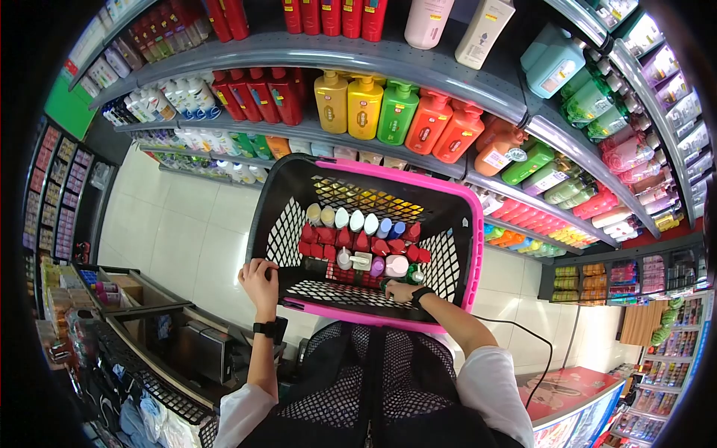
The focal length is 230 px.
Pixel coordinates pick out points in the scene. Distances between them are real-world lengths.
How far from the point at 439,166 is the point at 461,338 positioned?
0.549 meters

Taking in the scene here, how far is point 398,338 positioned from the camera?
43.0 cm

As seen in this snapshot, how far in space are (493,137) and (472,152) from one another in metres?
0.126

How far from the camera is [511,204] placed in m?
0.865

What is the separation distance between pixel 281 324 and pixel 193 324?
1.087 meters

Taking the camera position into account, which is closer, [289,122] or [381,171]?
[381,171]

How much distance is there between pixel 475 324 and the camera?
0.364 metres

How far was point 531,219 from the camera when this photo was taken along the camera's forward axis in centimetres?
89.9

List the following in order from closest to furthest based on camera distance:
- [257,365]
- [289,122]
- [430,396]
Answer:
[430,396] → [257,365] → [289,122]

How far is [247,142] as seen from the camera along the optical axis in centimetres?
84.2

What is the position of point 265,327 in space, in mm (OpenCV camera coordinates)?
(-224, 202, 412)

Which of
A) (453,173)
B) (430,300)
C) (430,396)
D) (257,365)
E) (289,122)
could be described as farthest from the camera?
(453,173)

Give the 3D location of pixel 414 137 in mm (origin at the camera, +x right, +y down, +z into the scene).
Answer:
(119, -269, 607)

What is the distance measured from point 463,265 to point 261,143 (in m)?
0.898

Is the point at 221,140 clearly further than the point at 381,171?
Yes

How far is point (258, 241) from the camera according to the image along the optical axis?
514 mm

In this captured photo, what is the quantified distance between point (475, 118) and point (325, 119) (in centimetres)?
41.0

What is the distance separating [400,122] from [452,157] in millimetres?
198

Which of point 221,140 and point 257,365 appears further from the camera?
point 221,140

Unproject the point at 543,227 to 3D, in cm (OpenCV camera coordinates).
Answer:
(88.3, -2.3, 94.8)

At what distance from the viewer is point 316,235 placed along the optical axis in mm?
736

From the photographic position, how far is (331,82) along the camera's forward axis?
1.544 feet

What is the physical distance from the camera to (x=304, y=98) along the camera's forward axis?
0.612 m
